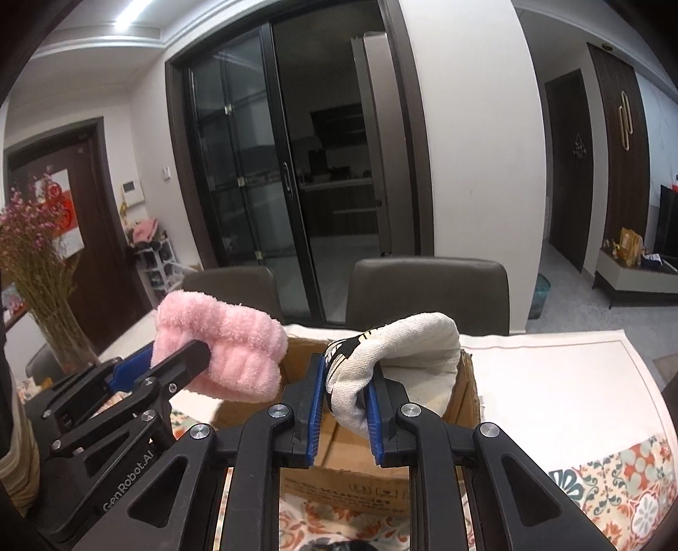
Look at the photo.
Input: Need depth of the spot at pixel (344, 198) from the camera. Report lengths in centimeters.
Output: 317.3 cm, roughly.
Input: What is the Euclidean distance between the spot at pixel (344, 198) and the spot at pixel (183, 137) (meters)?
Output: About 2.177 m, straight-line.
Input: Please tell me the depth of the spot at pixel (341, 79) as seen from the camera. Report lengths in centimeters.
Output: The depth is 245.3 cm.
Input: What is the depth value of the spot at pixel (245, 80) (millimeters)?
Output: I'd estimate 1081 mm.
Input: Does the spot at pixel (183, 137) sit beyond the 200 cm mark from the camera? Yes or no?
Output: no
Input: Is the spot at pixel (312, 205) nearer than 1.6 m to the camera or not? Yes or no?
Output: no
